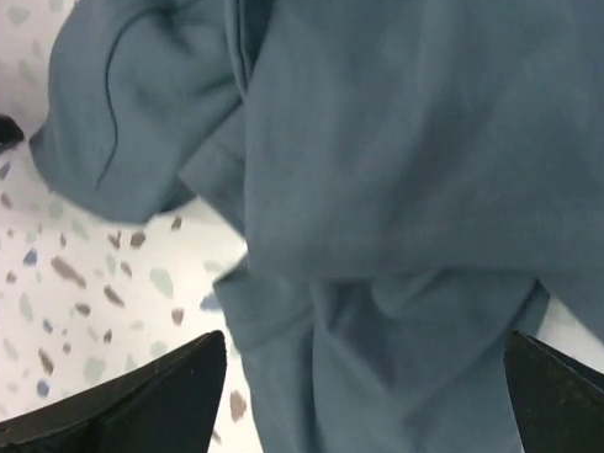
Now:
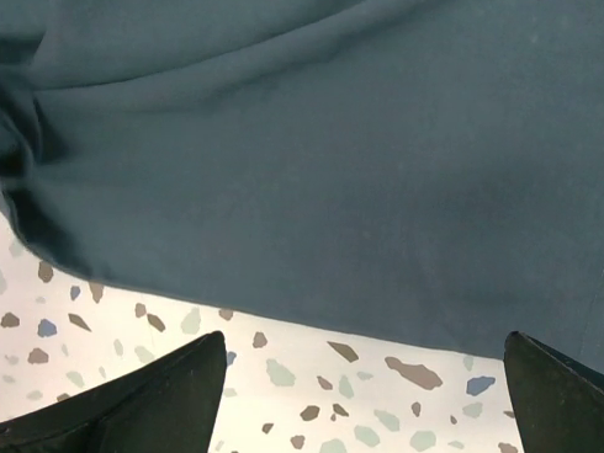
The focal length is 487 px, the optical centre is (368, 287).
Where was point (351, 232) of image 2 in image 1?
hidden
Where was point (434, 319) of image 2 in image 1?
out of view
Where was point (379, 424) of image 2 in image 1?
out of view
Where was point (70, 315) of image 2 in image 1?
hidden
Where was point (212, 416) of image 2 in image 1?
on the gripper
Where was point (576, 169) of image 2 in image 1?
out of view
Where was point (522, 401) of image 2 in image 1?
on the gripper
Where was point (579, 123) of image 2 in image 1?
out of view
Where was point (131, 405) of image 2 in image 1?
on the gripper
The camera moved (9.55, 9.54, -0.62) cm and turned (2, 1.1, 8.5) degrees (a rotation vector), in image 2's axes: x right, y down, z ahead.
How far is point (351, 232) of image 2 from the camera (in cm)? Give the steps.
Match in image 1: hidden, so can't triangulate
Depth by eye ≈ 24.0 cm
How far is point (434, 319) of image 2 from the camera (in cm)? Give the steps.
Match in image 1: out of view, so can't triangulate
Depth by eye ≈ 24.1 cm
